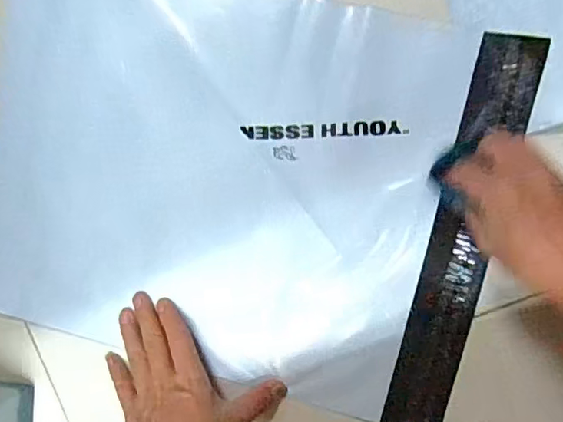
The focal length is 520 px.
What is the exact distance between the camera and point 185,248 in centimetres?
47.6

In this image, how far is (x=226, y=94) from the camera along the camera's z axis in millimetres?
465

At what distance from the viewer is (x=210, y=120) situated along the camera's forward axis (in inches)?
18.42

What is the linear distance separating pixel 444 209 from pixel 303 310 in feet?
0.492

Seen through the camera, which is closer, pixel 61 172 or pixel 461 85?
pixel 461 85

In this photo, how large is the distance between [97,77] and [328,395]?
1.176 ft

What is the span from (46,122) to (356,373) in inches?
14.45

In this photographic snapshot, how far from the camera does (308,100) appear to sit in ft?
1.521

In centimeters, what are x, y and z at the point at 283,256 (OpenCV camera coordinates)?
(0.1, 4.2, 46.9)

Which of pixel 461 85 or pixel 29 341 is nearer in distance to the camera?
pixel 461 85

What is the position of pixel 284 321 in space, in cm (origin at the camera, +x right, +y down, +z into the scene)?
(0.3, 10.1, 46.6)

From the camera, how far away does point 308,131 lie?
1.522ft

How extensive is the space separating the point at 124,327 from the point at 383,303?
233 mm

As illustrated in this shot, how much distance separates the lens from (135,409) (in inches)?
17.03

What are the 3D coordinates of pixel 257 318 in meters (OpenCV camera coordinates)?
(-0.022, 0.099, 0.468)

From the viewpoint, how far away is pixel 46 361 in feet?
1.622

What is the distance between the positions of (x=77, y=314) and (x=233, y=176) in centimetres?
19.9

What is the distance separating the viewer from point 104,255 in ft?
1.609

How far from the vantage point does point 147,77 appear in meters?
0.482

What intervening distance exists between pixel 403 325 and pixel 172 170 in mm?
246
